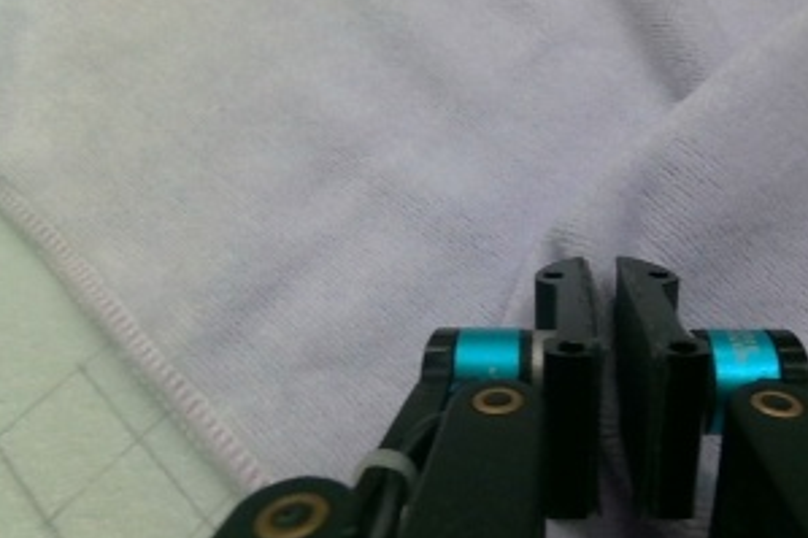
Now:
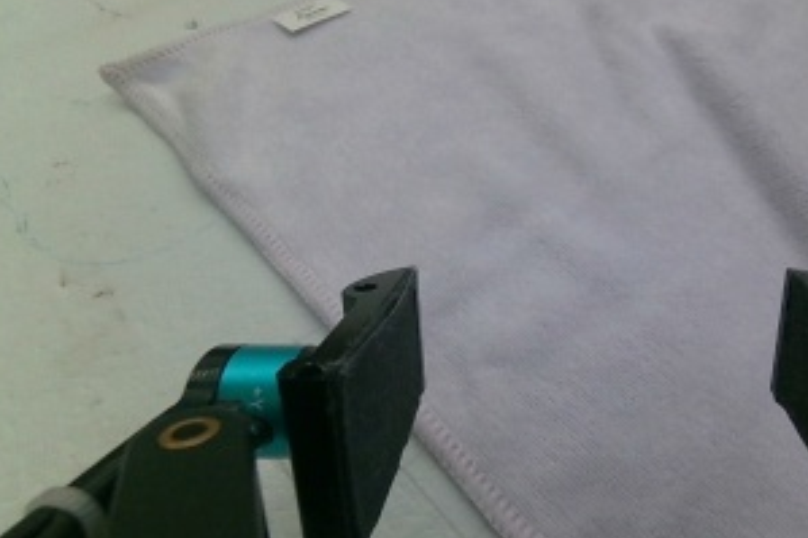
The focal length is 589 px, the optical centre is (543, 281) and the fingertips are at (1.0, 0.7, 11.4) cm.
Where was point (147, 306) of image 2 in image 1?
out of view
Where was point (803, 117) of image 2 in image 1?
out of view
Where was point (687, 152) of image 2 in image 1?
[576, 45]
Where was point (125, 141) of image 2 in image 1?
out of view
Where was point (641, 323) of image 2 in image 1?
[508, 287]
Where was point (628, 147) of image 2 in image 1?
[499, 49]
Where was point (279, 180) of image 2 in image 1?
[60, 154]
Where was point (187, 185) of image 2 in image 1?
out of view
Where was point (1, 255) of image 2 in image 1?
out of view
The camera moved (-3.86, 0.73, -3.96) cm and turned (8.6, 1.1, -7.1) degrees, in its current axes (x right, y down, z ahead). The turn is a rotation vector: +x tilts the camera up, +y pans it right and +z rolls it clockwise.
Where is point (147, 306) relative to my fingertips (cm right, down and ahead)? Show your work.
Match in image 1: out of view, so can't triangulate
Estimated depth ≈ 16.4 cm
Right of the camera ≈ -11.2 cm
Down from the camera ≈ 0.7 cm
Offset = (right, down, depth) - fingertips = (-11.2, 0.7, 16.4) - (1.0, 0.7, 11.4) = (-12.2, 0.0, 5.0) cm
Would closing now pinch that exact spot? no
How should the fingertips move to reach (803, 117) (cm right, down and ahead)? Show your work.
Match in image 1: out of view, so can't triangulate
Estimated depth ≈ 22.1 cm
Right of the camera = (x - centre x) * depth / focal length = (803 - 543) * 22.1 / 589 = 9.8 cm
Down from the camera = (y - centre y) * depth / focal length = (117 - 281) * 22.1 / 589 = -6.2 cm
Offset = (right, down, depth) - fingertips = (9.8, -6.2, 22.1) - (1.0, 0.7, 11.4) = (8.8, -6.9, 10.7) cm
Would closing now pinch that exact spot? no
